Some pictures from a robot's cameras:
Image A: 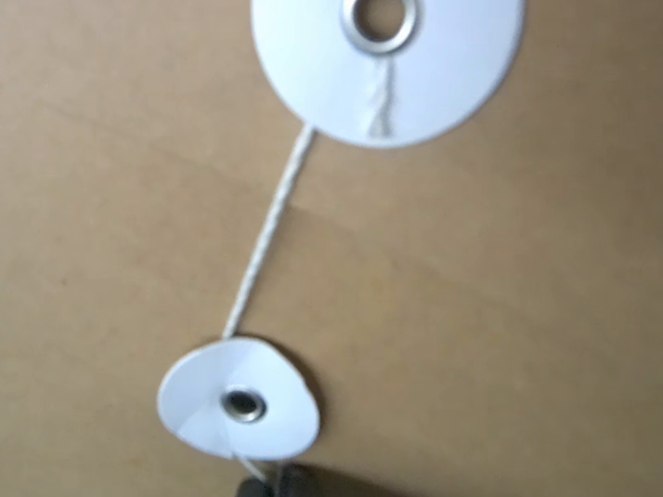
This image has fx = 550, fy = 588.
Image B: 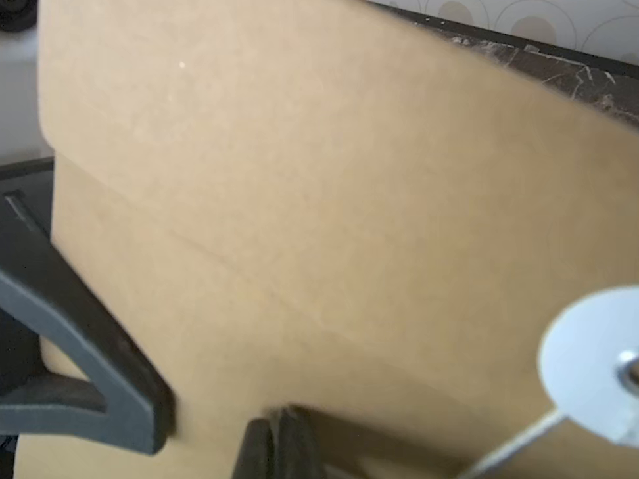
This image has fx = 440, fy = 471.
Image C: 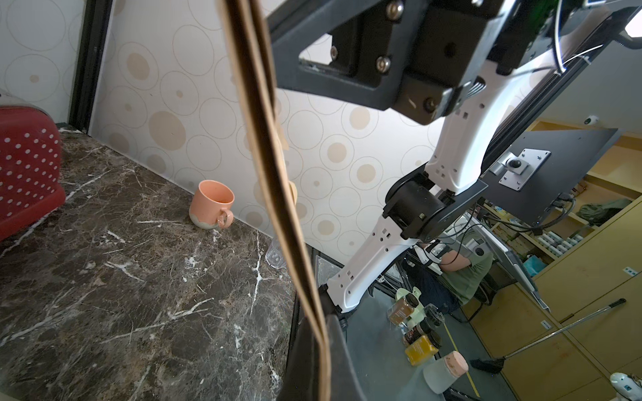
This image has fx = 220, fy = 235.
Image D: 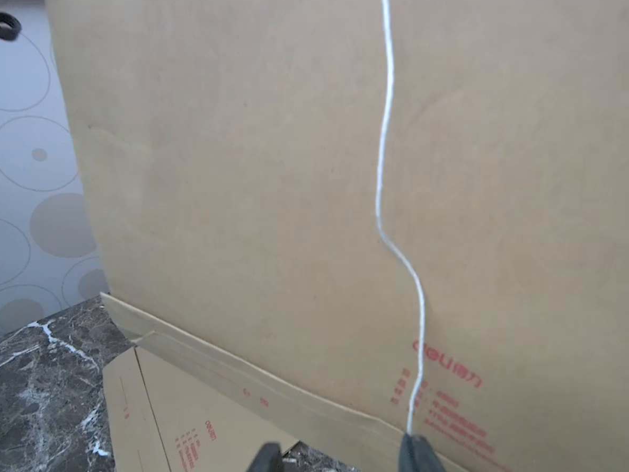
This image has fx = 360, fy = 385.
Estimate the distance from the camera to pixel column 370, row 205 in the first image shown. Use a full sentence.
The estimated depth of pixel column 370, row 205 in the first image shown from the camera is 2.6 inches.
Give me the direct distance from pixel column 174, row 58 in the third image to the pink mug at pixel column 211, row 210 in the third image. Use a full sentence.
Pixel column 174, row 58 in the third image and the pink mug at pixel column 211, row 210 in the third image sit about 15.2 inches from each other.
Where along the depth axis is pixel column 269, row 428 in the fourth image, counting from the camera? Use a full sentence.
The camera is separated from pixel column 269, row 428 in the fourth image by 14.0 inches.
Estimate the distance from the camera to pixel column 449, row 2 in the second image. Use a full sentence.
Pixel column 449, row 2 in the second image is at a depth of 24.9 inches.
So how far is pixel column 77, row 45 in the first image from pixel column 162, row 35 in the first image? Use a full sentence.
Pixel column 162, row 35 in the first image lies at a distance from pixel column 77, row 45 in the first image of about 0.5 inches.
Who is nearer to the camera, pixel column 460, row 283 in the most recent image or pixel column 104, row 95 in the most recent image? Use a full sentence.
Of the two, pixel column 460, row 283 in the most recent image and pixel column 104, row 95 in the most recent image, the one nearest the camera is pixel column 460, row 283 in the most recent image.
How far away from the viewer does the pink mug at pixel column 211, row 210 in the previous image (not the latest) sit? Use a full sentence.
Relative to the camera, the pink mug at pixel column 211, row 210 in the previous image (not the latest) sits at a depth of 21.7 inches.
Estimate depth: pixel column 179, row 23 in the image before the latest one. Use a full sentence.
Along the camera's viewing axis, pixel column 179, row 23 in the image before the latest one is 21.7 inches out.
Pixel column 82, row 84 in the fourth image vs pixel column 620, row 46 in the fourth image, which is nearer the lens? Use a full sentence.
Of the two, pixel column 82, row 84 in the fourth image and pixel column 620, row 46 in the fourth image, the one nearest the camera is pixel column 620, row 46 in the fourth image.
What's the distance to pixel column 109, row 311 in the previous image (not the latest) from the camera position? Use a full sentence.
The z-distance from the camera to pixel column 109, row 311 in the previous image (not the latest) is 13.8 inches.
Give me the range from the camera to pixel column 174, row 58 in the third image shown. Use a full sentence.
The camera sees pixel column 174, row 58 in the third image shown at a depth of 22.9 inches.
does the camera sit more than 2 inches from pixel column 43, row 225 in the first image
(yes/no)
Yes
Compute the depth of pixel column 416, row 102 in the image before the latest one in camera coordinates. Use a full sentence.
In camera coordinates, pixel column 416, row 102 in the image before the latest one has a depth of 5.0 inches.
